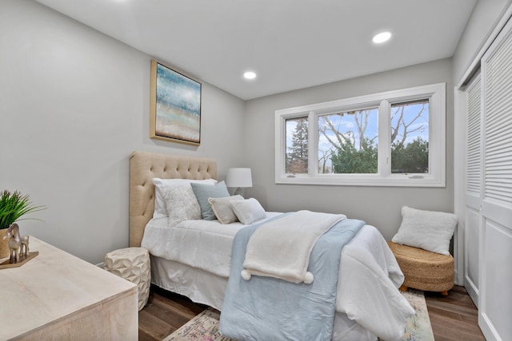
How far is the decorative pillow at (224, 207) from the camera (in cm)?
237.1
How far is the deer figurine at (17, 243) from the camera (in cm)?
122.1
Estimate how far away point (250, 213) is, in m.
2.37
